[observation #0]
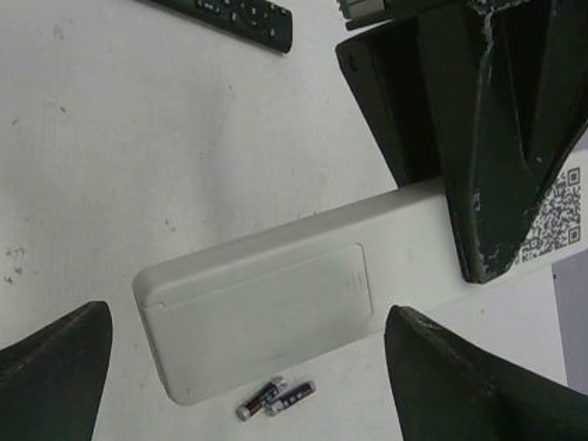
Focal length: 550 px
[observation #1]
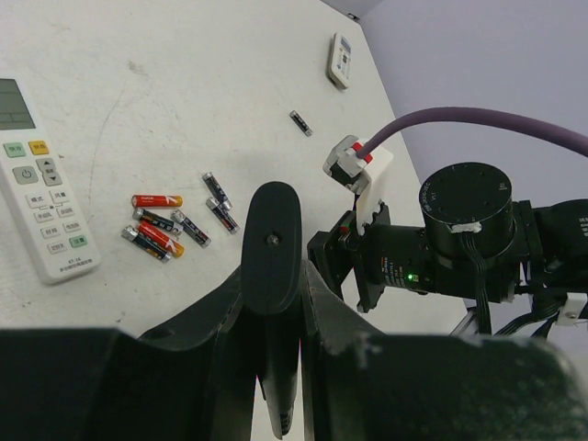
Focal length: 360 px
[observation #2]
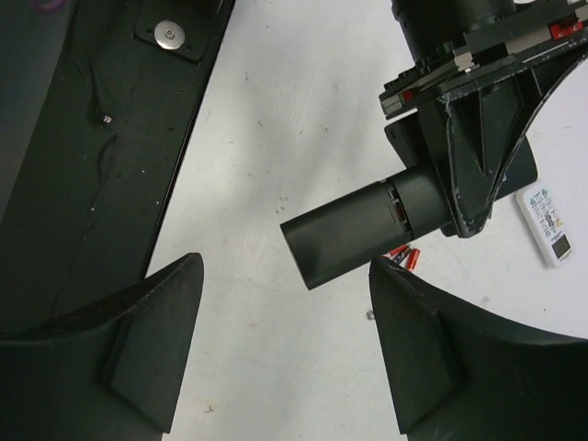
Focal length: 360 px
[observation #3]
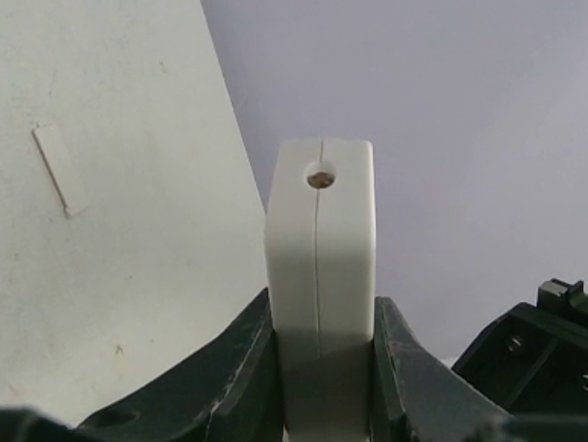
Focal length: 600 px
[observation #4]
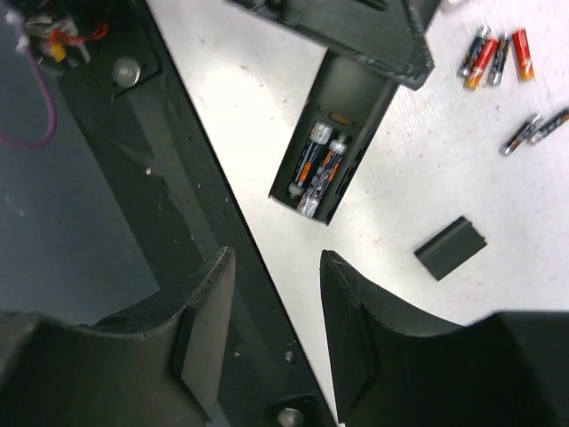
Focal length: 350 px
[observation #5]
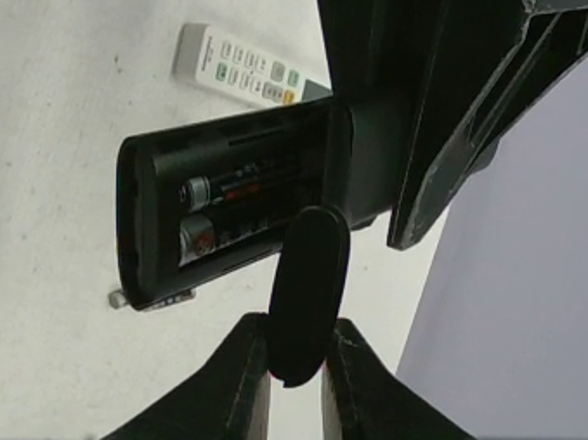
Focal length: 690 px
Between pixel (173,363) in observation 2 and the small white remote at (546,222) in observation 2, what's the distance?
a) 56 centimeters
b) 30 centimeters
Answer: a)
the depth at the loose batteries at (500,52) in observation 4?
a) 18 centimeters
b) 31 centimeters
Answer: b)
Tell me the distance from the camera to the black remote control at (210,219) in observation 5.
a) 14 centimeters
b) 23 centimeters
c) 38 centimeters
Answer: a)
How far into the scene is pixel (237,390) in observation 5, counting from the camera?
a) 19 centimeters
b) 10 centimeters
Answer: b)
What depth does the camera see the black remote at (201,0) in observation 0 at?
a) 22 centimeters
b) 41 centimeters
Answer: b)
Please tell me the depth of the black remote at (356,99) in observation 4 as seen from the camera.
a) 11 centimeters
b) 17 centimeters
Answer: b)
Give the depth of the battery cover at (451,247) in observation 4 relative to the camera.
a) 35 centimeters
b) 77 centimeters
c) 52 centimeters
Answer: a)
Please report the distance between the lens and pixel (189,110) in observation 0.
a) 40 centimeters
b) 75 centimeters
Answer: a)
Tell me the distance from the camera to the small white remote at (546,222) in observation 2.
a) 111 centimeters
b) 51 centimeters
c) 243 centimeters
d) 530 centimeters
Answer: b)
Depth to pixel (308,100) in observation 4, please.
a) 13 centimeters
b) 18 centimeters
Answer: b)
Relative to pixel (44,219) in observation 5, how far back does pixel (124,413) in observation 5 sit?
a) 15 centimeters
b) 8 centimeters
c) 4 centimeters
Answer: b)
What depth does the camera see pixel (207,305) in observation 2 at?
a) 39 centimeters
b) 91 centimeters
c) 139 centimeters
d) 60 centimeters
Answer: a)
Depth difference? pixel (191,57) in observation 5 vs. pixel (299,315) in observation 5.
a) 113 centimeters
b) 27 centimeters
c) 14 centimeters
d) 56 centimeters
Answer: b)
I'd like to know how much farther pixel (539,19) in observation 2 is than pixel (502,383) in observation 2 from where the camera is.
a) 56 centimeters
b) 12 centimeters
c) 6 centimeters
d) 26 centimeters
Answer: b)
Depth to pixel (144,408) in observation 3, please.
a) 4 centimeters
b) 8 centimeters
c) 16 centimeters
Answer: b)
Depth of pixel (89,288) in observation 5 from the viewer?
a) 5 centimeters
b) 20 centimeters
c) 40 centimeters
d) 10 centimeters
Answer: c)
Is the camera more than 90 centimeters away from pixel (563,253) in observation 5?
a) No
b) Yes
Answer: a)
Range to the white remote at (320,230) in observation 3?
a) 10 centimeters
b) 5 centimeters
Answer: a)
